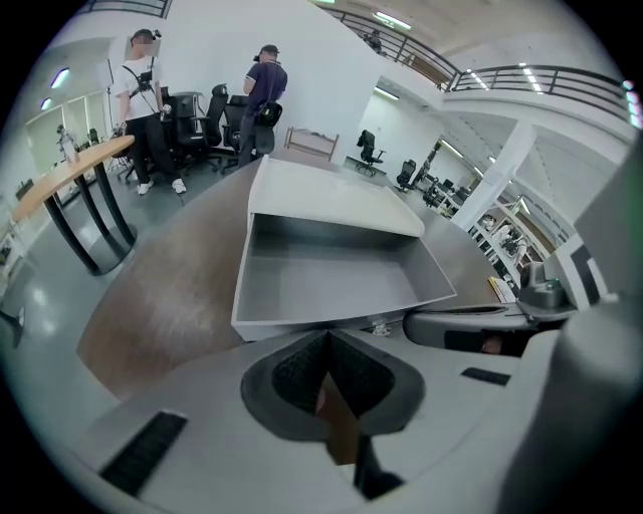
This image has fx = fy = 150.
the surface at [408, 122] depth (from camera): 3310 millimeters
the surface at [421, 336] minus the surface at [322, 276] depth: -79 millimeters
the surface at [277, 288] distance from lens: 154 millimeters
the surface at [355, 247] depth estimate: 237 millimeters
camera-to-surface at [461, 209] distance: 1809 millimeters
